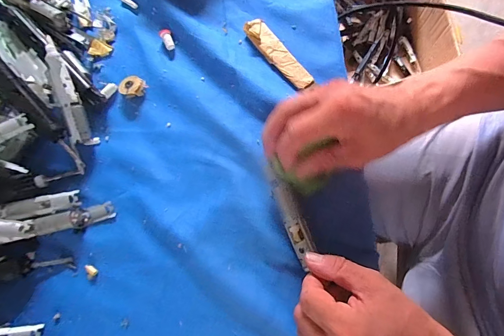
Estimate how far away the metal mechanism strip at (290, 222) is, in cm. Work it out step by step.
Endpoints: (269, 162), (306, 267)
Actual size: about 9.8 cm
Apparent size = sqrt((306 - 269)^2 + (267 - 162)^2) = 111 px
Focal length: about 330 px
Depth = focal length * actual size / apparent size = 330 * 9.8 / 111 = 29.1 cm
